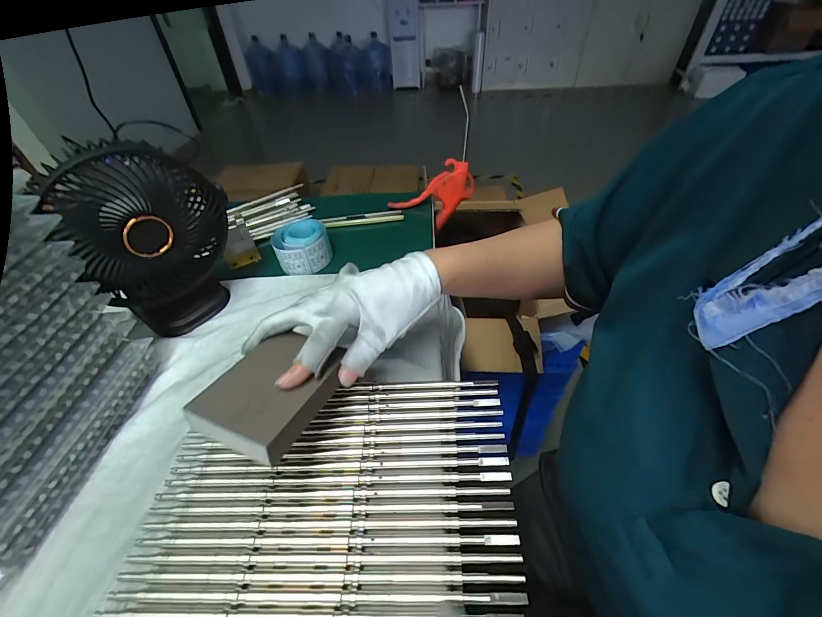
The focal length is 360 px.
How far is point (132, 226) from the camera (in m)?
0.325
